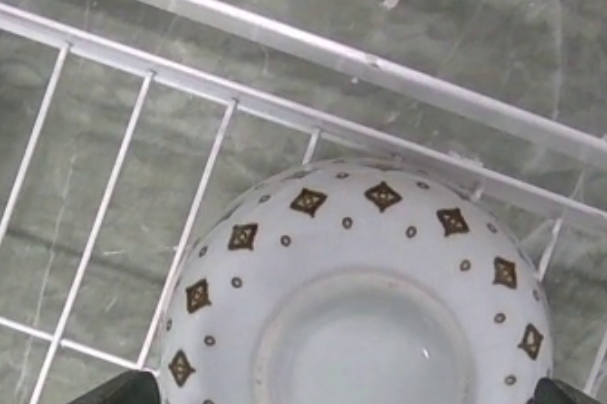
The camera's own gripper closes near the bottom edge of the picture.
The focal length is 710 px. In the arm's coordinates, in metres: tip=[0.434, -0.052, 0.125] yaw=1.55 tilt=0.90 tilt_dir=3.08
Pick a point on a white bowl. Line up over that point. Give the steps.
White bowl: at (357, 346)
Spot straight below the gripper: (353, 393)
Offset right in the image ~ 0.001 m
Offset up in the image ~ 0.010 m
Image right, in the arm's axes = (cos(yaw), sin(yaw)) = (cos(1.55), sin(1.55)) = (0.021, 1.000)
Image up, in the arm's axes = (-sin(yaw), cos(yaw)) = (-1.000, 0.021)
Move = offset right * image right + offset up * image up = 0.001 * (0.021, 1.000) + 0.010 * (-1.000, 0.021) = (-0.010, 0.001) m
New position = tip + move = (0.434, -0.052) + (-0.010, 0.001) = (0.424, -0.051) m
Distance to move = sqrt((-0.010)**2 + 0.001**2) = 0.010 m
Lined up before the move (within 0.02 m)? 0.010 < 0.02, so yes
